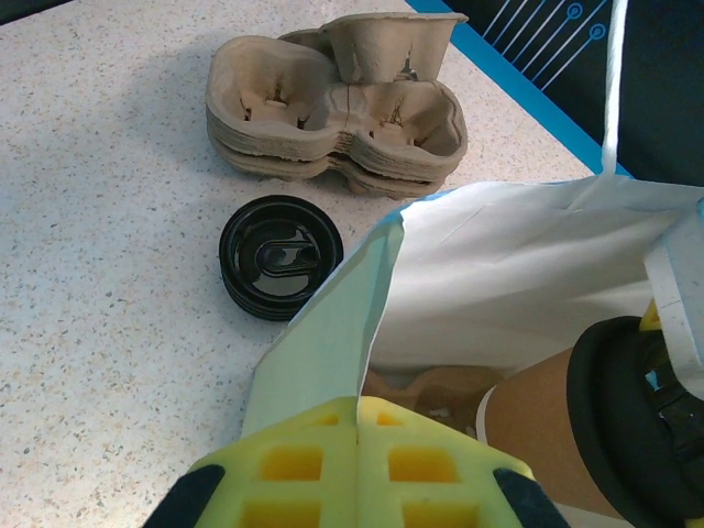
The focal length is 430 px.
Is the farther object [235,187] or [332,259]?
[235,187]

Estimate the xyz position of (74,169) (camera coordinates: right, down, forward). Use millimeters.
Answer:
(-225, -76, 344)

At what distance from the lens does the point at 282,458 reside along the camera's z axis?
2.78 inches

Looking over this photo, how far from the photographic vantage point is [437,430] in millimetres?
74

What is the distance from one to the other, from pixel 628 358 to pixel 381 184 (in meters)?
0.24

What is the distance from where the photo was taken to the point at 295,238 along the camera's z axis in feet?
1.10

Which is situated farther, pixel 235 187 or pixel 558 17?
pixel 558 17

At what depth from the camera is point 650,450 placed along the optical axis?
0.15 metres

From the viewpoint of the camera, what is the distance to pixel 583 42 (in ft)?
1.70

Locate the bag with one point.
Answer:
(517, 264)

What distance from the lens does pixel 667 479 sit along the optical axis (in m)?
0.15

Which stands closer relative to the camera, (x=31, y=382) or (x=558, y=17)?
(x=31, y=382)

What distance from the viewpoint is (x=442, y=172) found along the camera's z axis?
1.163 ft

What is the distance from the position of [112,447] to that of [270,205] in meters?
0.20

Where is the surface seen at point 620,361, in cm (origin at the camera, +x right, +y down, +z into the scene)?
(10.5, 3.8, 16.5)

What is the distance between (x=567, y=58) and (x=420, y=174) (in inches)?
13.56

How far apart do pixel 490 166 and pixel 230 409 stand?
1.228 feet

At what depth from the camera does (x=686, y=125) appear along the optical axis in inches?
19.78
